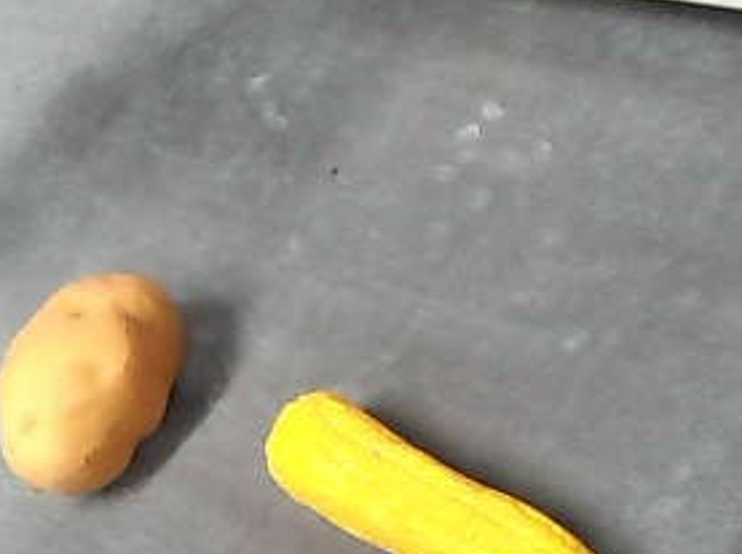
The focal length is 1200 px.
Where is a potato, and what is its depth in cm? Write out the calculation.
Position in the image: (89, 381)
Edge pixels: (14, 475), (162, 284)
Size in the image = sqrt((162 - 14)^2 + (475 - 284)^2) = 242 px
Real size: about 9.3 cm
Distance = focal length * real size / size in the image = 1200 * 9.3 / 242 = 46.1 cm
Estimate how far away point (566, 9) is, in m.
0.494
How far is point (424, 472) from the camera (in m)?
0.381
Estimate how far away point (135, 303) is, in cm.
45.8
